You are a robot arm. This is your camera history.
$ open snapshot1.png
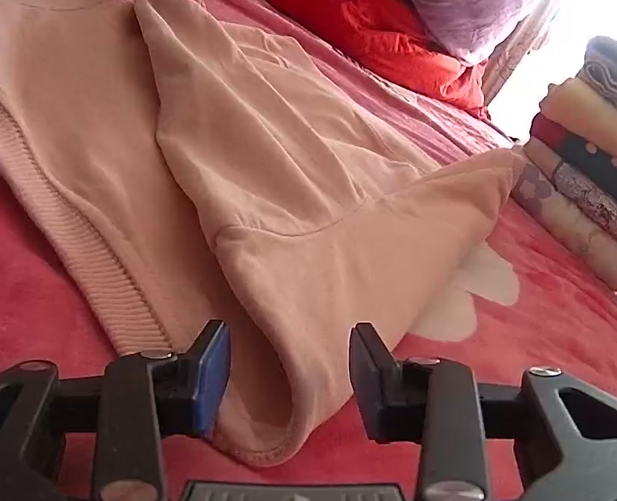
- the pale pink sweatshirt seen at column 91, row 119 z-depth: 8.7 inches
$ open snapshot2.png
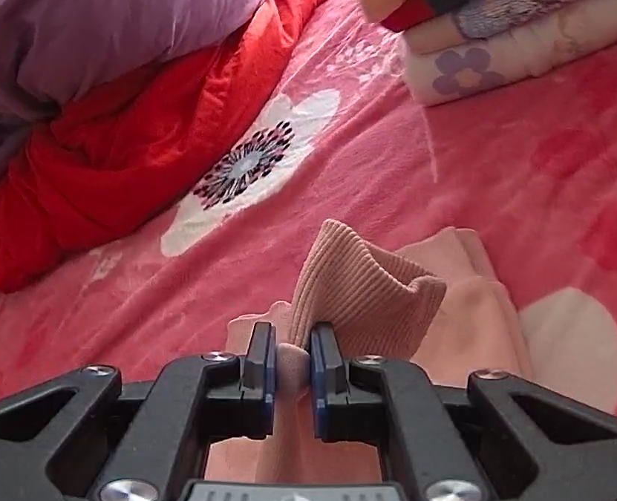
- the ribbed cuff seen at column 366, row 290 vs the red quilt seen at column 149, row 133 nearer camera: the ribbed cuff
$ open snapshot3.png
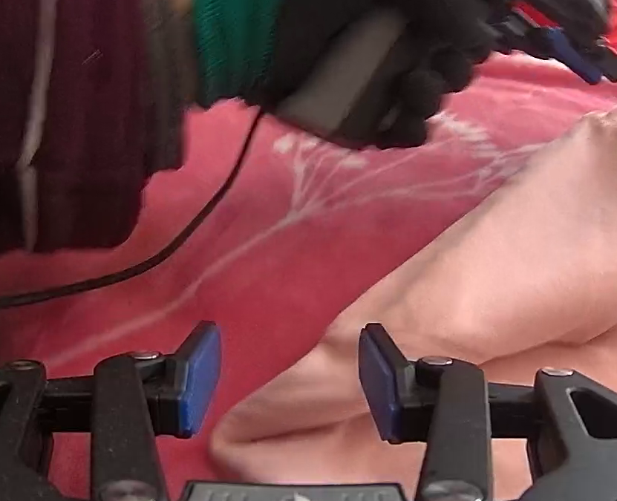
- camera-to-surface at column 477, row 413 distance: 3.1 inches
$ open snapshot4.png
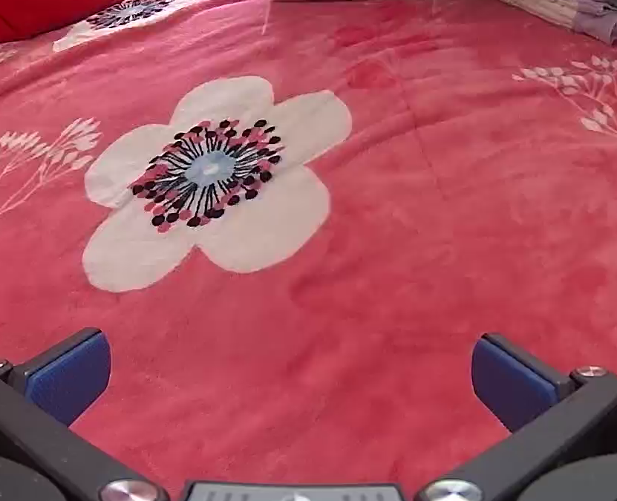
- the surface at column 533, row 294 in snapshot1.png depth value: 14.7 inches
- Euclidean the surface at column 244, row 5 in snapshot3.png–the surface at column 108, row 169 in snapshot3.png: 3.4 inches
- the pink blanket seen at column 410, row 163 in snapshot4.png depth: 15.3 inches
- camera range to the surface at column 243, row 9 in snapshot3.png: 8.2 inches
